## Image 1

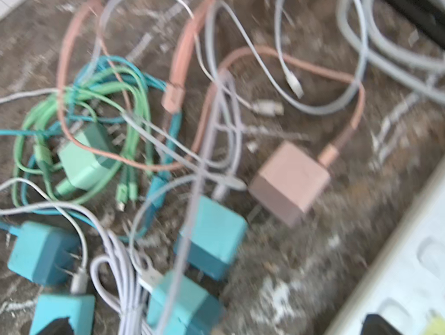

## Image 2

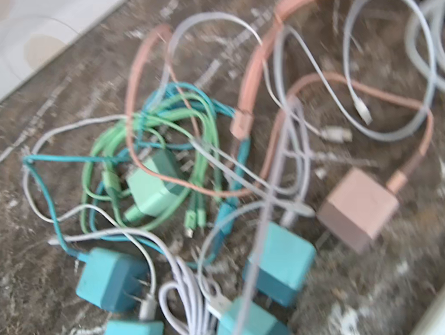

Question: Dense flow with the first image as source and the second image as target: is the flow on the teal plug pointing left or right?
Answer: right

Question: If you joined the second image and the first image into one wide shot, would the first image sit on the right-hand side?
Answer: yes

